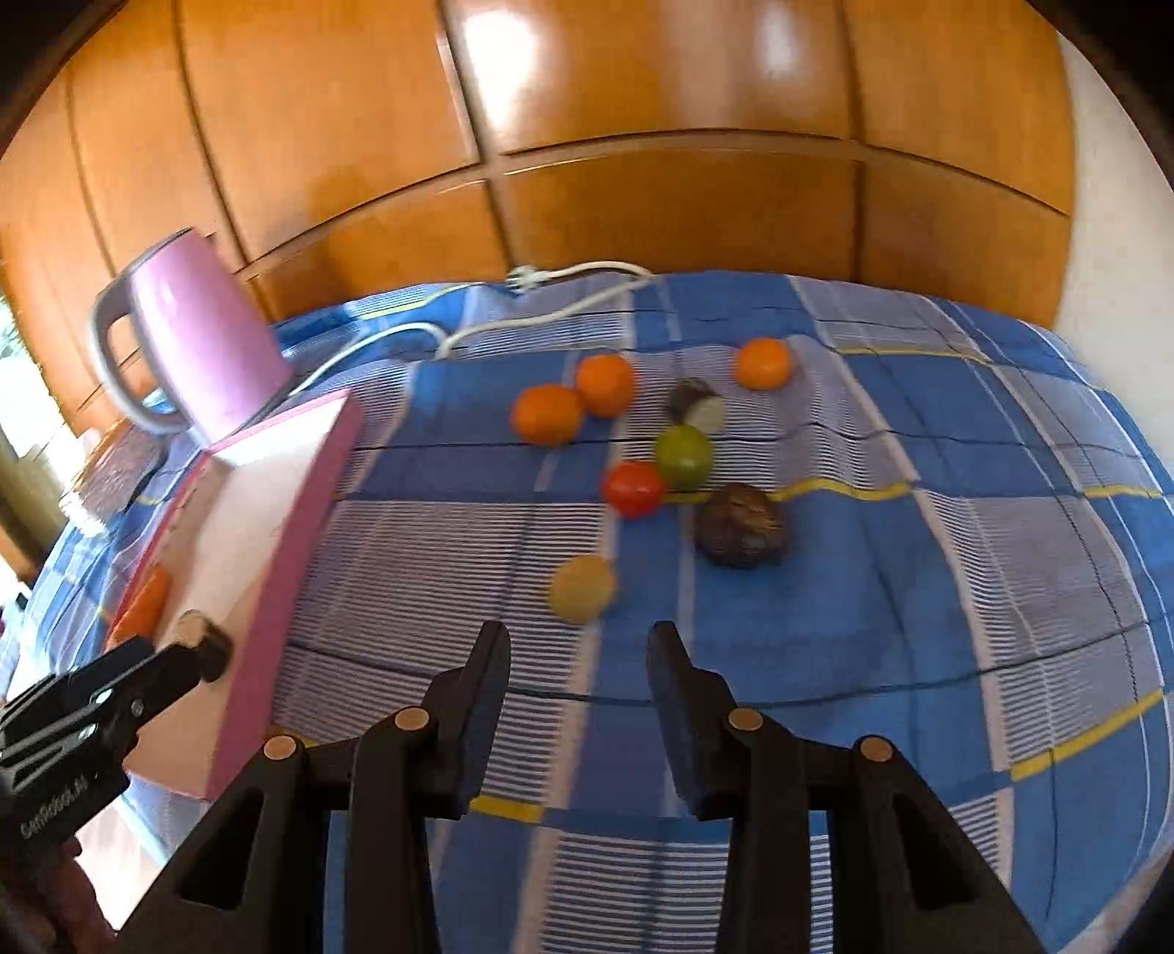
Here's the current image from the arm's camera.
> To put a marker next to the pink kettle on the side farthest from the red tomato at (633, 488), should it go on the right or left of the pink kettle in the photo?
Left
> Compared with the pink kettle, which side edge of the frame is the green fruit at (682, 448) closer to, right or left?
Right
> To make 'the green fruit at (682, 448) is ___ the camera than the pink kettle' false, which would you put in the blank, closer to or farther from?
Farther from
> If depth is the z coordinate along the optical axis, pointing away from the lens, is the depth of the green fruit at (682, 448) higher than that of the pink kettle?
No
